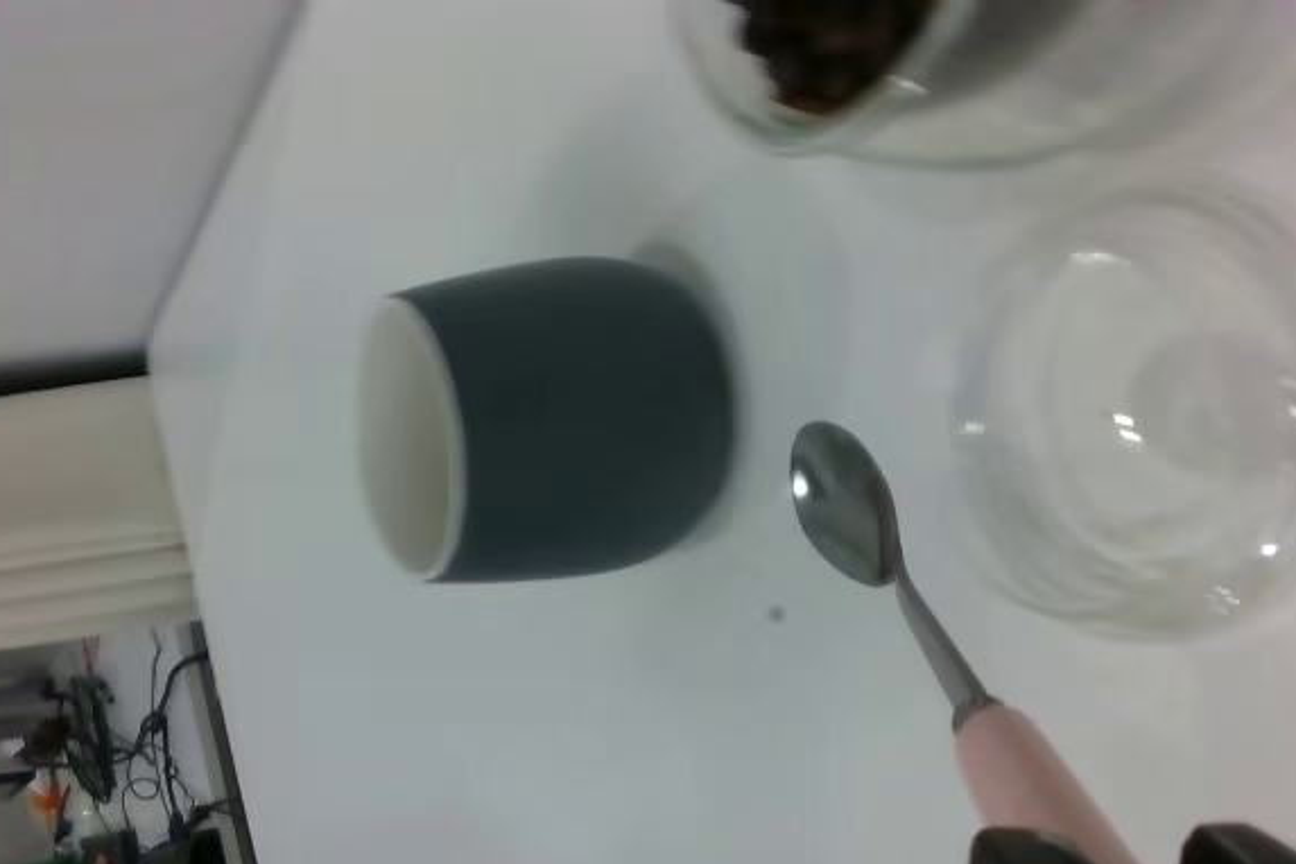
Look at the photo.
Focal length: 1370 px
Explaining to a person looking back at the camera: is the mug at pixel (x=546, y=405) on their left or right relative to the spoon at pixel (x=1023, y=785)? right
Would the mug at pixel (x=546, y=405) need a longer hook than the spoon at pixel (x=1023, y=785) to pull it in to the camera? yes
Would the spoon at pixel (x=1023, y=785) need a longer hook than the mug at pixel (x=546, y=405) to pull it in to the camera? no
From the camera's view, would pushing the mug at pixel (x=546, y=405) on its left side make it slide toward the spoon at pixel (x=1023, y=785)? yes
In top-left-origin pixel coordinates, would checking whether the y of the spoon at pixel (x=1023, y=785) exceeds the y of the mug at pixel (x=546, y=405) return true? yes
